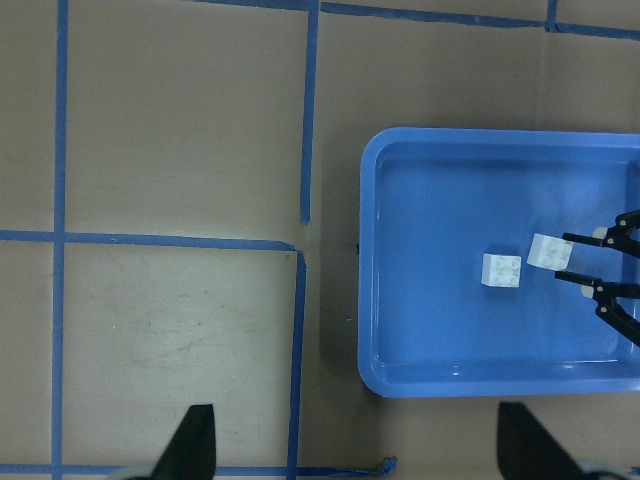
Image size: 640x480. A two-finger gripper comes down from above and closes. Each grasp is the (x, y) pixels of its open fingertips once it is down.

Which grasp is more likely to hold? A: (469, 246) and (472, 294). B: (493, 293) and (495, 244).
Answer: B

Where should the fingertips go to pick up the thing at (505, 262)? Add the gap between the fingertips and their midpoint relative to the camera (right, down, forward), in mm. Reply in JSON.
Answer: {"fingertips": [[471, 268], [522, 270]], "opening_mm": 55, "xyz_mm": [184, 29, 488]}

